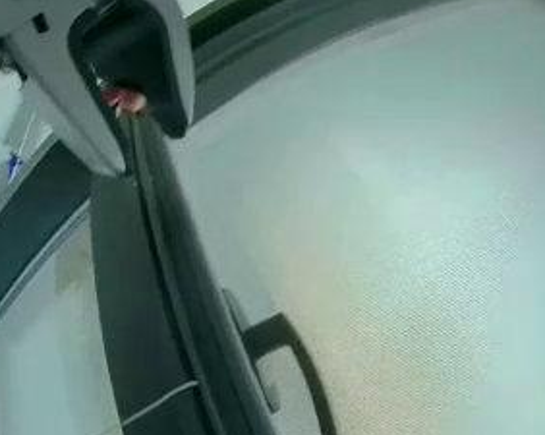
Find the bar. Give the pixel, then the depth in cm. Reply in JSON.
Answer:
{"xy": [192, 312], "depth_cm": 21.9}

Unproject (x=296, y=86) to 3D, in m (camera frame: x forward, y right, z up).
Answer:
(0.440, 0.033, 0.193)

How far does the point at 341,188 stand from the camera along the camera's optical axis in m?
0.313

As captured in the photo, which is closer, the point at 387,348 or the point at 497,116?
the point at 387,348

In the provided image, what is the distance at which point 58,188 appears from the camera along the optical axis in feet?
1.623

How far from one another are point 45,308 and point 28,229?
16.0 centimetres

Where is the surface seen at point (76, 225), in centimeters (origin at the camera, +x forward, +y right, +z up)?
(54.2, -38.8, 0.7)

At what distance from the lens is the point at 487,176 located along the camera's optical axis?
260 mm

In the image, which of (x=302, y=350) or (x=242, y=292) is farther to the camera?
(x=242, y=292)

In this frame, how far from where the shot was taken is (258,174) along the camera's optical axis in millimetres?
370

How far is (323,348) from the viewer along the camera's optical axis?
8.98 inches

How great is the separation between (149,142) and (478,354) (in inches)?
16.71

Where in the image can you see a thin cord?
(163, 399)

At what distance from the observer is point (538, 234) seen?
0.696 ft

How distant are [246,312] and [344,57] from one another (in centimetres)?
39.7

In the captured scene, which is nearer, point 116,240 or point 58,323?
point 116,240

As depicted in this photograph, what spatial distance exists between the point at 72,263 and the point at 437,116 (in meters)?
0.619

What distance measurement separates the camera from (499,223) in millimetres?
231

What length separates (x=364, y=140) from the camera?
33.7cm
